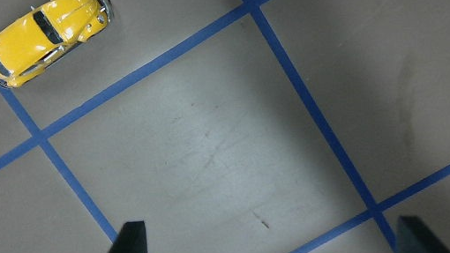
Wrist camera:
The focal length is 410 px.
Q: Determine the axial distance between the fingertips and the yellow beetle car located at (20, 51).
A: 18.8cm
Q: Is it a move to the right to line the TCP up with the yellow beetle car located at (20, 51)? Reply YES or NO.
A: NO
